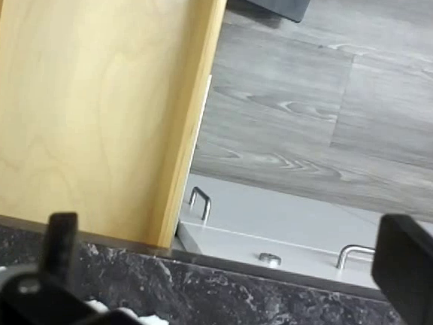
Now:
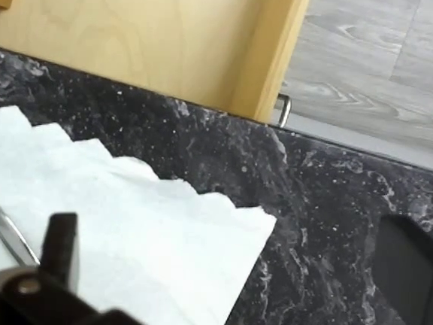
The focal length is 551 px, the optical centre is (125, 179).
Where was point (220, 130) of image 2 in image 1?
[122, 262]
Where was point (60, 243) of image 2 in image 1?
on the gripper
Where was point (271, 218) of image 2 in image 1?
[165, 322]
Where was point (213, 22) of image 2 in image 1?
[132, 158]
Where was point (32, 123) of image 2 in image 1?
out of view
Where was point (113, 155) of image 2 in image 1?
hidden
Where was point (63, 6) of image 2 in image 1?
[15, 154]
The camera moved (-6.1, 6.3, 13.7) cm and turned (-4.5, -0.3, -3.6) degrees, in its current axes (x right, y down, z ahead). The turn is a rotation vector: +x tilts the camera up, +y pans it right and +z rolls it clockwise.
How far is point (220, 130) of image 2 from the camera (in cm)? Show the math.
In image 1: (122, 262)
Lens distortion: small
With the camera's turn undone = (122, 262) rotated by (4.5, 0.3, 3.6) degrees = (121, 218)
Shift in x = 121 − 220 = -99 px
Pixels from centre = 121 − 125 = -4 px
Depth = (focal length × move right − pixels from centre × move ahead) / shift = (551 × (-6.1) − (-4) × 13.7) / (-99) = (-3361.1 − (-54.8)) / (-99) = -3306.3 / (-99) = 33.4 cm
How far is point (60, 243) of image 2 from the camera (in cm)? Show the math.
In image 1: it moves with the camera, so can't triangulate
Depth ≈ 13.7 cm
